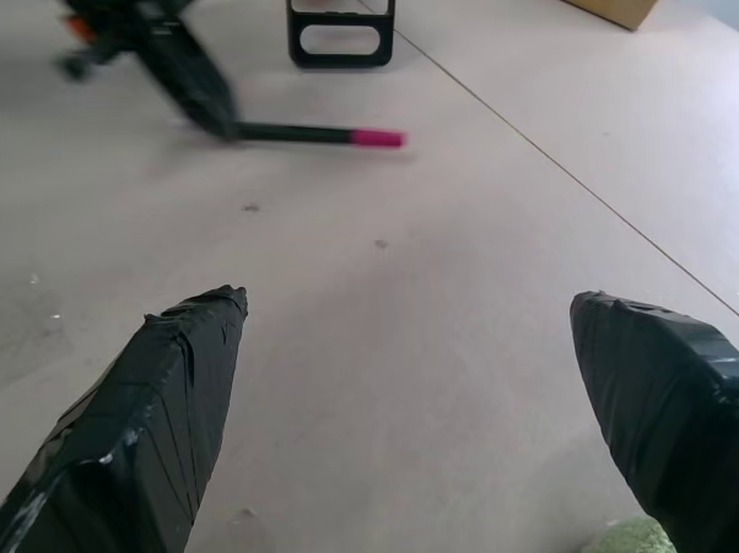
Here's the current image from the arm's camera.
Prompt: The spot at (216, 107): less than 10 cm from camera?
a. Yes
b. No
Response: b. No

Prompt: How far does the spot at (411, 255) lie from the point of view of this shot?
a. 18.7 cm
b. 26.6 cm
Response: b. 26.6 cm

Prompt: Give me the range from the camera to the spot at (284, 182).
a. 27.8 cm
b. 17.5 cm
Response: a. 27.8 cm

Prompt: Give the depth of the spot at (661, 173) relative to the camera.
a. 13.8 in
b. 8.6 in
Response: a. 13.8 in

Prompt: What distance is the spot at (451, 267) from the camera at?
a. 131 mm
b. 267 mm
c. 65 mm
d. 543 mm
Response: b. 267 mm

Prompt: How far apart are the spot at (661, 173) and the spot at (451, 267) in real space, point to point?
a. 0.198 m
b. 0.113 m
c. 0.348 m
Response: a. 0.198 m

